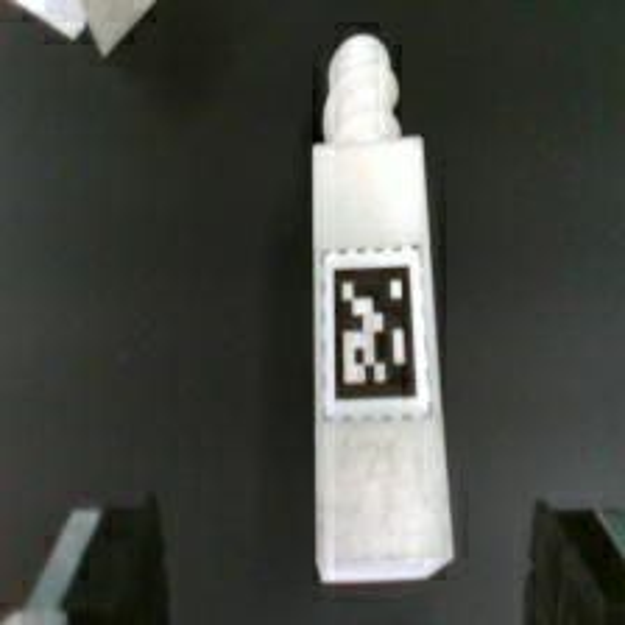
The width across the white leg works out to 0.03 meters.
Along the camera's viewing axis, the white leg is 0.12 meters out.
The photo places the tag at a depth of 0.11 meters.
